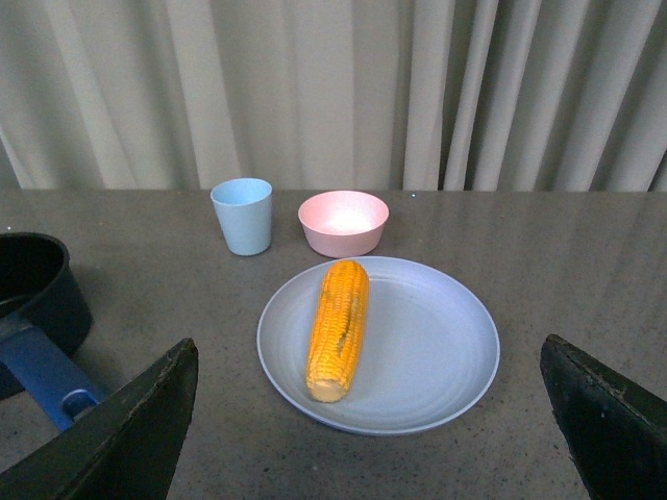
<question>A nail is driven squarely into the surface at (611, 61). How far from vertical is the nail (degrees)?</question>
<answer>around 87 deg</answer>
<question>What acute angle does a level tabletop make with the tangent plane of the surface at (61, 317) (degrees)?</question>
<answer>around 87 deg</answer>
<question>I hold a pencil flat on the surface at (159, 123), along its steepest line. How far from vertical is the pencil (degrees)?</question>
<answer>around 3 deg</answer>
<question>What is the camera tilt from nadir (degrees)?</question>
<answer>around 57 deg</answer>
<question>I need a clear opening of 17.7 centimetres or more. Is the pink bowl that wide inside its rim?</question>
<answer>nope</answer>
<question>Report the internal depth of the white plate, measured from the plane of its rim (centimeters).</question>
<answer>around 2.3 centimetres</answer>
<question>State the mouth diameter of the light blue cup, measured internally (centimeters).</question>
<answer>around 7.3 centimetres</answer>
